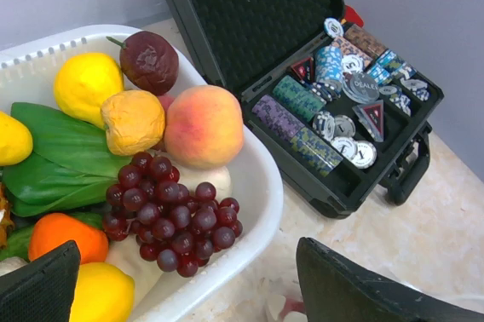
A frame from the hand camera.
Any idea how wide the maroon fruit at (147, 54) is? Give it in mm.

Maybe 62 mm.

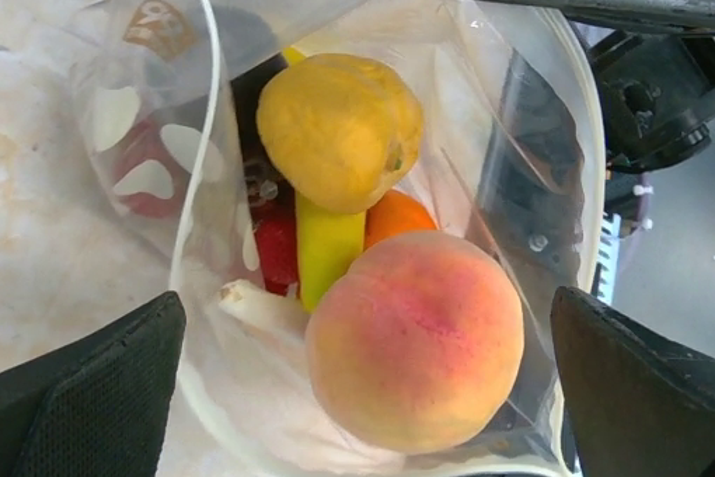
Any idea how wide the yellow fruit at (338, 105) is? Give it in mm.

Maybe 57 mm.

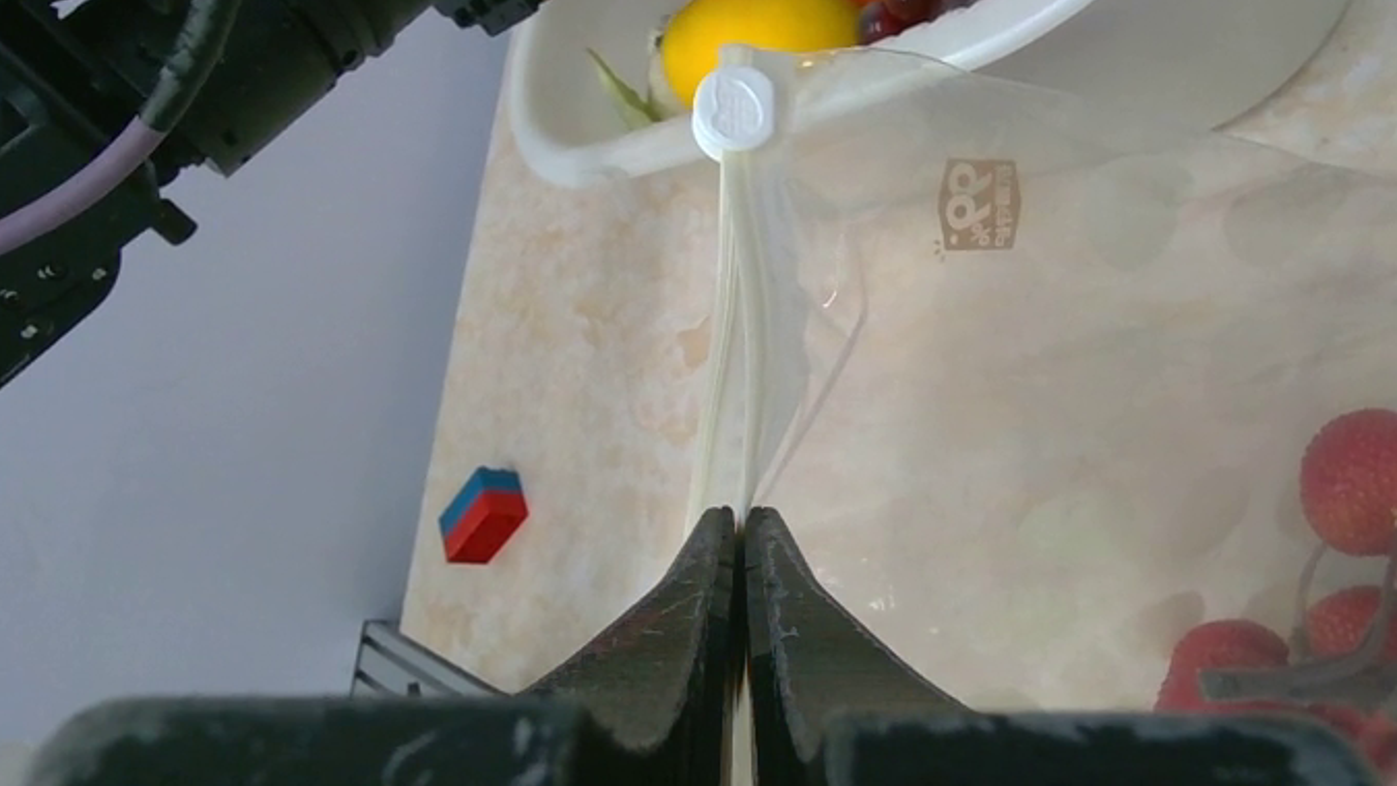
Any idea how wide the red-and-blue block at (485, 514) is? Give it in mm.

Maybe 48 mm.

